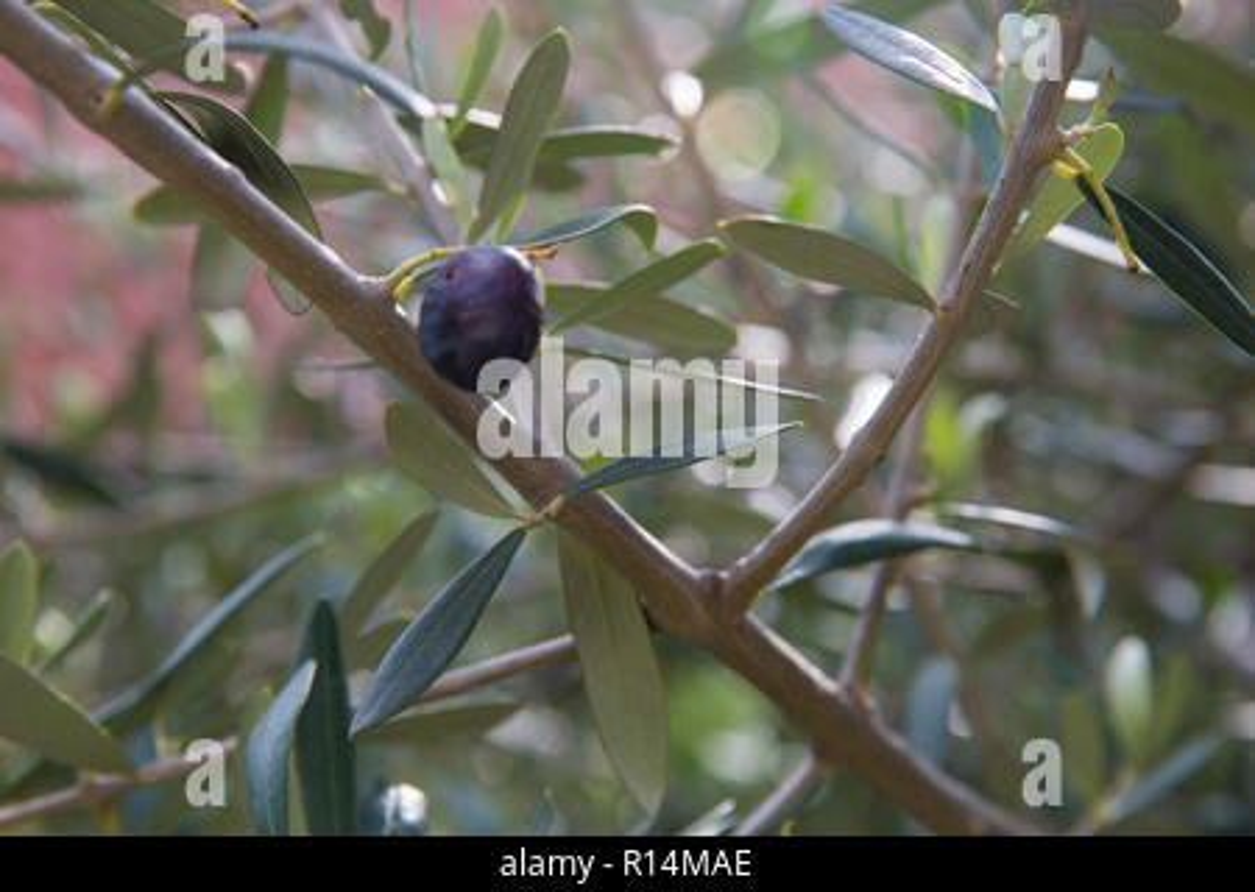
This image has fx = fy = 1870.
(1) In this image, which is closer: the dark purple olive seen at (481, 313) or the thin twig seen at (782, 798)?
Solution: the dark purple olive
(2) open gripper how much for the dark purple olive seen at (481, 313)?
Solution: 1.6 centimetres
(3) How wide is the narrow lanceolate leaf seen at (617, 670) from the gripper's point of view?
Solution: 1.1 centimetres
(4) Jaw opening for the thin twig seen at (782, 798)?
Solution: 0.4 centimetres
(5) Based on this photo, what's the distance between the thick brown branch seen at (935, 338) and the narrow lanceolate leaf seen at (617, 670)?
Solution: 7.1 centimetres
